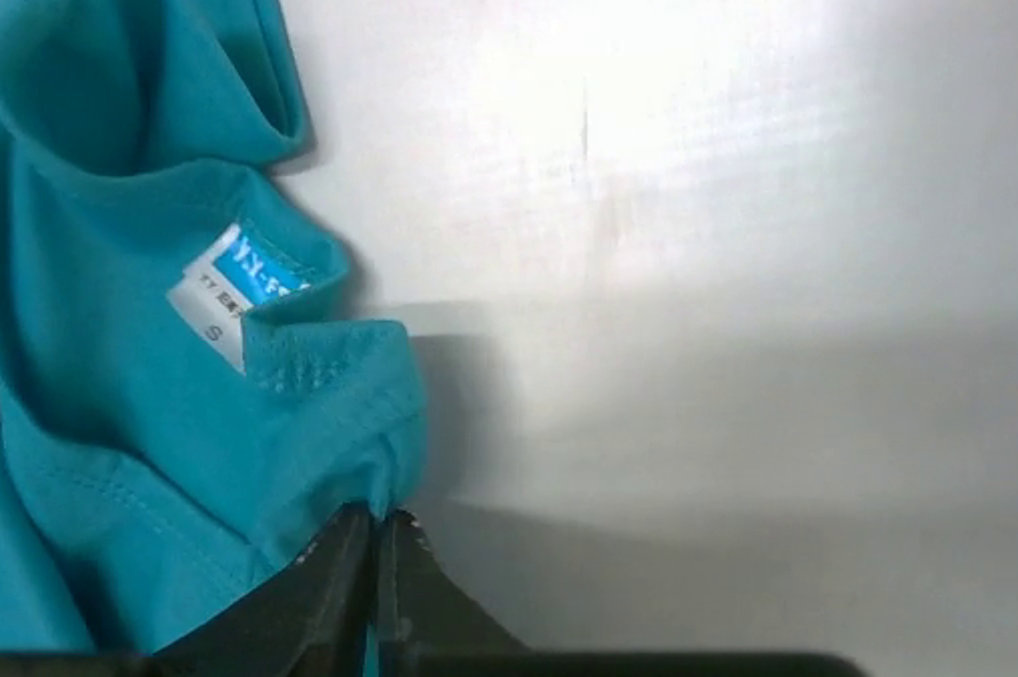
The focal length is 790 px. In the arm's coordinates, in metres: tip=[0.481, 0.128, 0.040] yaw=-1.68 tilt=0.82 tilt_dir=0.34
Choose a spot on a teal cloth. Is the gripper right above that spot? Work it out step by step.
Teal cloth: at (17, 461)
Going straight down, the gripper lands at: (431, 500)
Error right in the picture ≈ -0.103 m
Error up in the picture ≈ 0.003 m
Picture right, in the arm's axes = (cos(yaw), sin(yaw)) = (cos(-1.68), sin(-1.68)) = (-0.109, -0.994)
Picture up, in the arm's axes = (-sin(yaw), cos(yaw)) = (0.994, -0.109)
Move = error right · picture right + error up · picture up = -0.103 · (-0.109, -0.994) + 0.003 · (0.994, -0.109) = (0.014, 0.102) m
New position = tip + move = (0.481, 0.128) + (0.014, 0.102) = (0.495, 0.230) m
Length of the move = √(0.014² + 0.102²) = 0.103 m
Lined up (within 0.02 m)? 0.103 ≥ 0.02, so no
